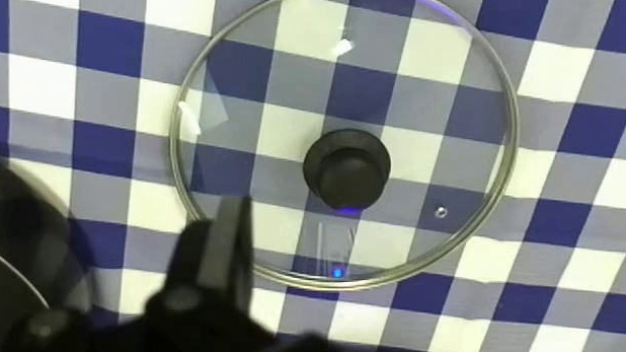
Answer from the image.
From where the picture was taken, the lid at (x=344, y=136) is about 19.5 inches away.
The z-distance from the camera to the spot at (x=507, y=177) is 21.4 inches.
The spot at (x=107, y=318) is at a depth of 24.0 inches.
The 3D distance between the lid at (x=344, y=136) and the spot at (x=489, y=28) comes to 4.8 inches.
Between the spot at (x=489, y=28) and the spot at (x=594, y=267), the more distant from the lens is the spot at (x=594, y=267).
